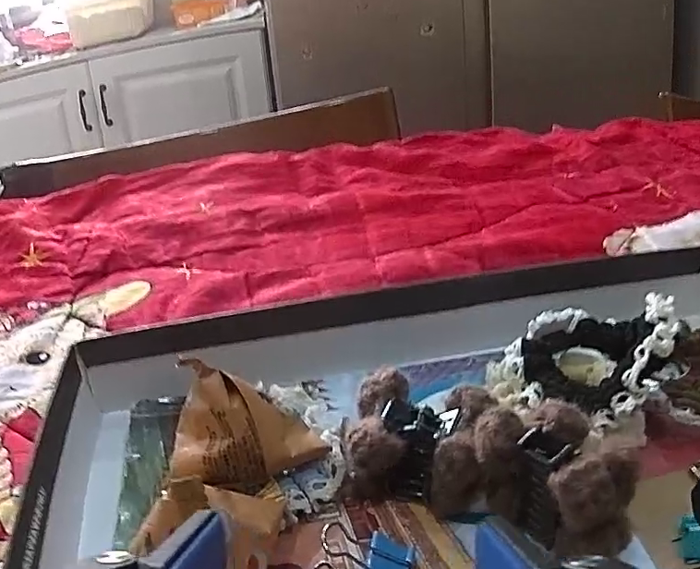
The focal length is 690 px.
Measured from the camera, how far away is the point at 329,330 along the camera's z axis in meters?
0.302

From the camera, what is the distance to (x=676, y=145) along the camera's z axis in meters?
0.586

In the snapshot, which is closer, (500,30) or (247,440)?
(247,440)

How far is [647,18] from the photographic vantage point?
1.388m

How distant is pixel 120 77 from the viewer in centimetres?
164.7

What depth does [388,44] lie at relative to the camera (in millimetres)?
1362

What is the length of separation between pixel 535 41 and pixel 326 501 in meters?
1.364

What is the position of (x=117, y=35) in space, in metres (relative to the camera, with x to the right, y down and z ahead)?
(-0.621, -0.683, 1.702)

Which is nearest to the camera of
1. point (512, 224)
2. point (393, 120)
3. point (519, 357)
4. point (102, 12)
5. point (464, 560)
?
point (464, 560)

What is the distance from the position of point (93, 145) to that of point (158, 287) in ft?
4.766

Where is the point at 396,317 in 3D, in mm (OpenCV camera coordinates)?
(21, 14, 307)

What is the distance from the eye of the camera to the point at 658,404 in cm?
24.9

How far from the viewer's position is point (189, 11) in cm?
174.7

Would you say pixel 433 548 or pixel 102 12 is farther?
pixel 102 12

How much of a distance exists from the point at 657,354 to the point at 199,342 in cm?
18.8

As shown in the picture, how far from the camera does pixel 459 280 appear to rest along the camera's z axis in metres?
0.310

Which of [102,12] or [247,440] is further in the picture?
[102,12]

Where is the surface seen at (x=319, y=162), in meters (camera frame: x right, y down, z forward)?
(-0.025, -0.102, 0.567)

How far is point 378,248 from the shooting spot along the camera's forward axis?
43.0cm

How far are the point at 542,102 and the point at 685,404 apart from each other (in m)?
1.316

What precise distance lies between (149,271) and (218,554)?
0.338m

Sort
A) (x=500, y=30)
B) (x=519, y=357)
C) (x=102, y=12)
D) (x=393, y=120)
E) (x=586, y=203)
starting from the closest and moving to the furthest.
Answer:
(x=519, y=357)
(x=586, y=203)
(x=393, y=120)
(x=500, y=30)
(x=102, y=12)

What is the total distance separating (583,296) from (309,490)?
0.547 feet
